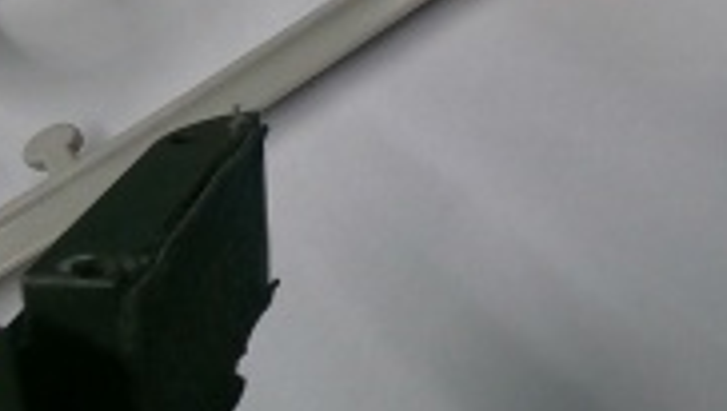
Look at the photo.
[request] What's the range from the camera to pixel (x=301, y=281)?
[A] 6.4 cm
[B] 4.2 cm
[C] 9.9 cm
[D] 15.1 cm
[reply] D
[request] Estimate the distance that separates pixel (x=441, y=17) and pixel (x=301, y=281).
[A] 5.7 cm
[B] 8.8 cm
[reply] A
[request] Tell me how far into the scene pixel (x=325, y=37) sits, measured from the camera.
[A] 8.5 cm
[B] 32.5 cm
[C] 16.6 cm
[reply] C
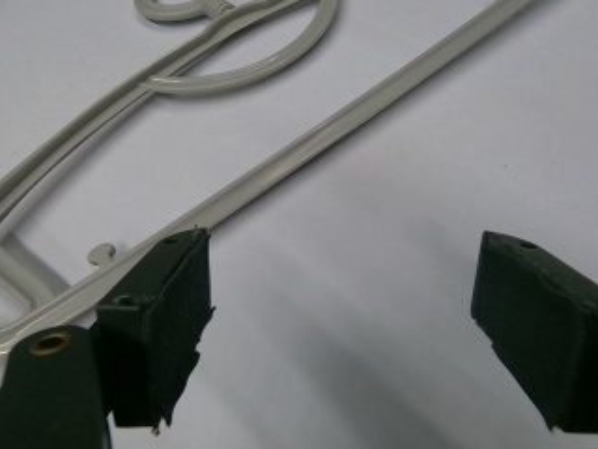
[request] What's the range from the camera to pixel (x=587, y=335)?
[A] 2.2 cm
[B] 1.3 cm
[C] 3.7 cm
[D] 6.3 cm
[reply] D
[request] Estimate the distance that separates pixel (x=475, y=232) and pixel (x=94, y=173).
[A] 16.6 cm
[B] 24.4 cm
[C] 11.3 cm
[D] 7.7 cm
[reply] A
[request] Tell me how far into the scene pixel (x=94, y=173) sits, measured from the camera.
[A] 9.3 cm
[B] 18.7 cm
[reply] B
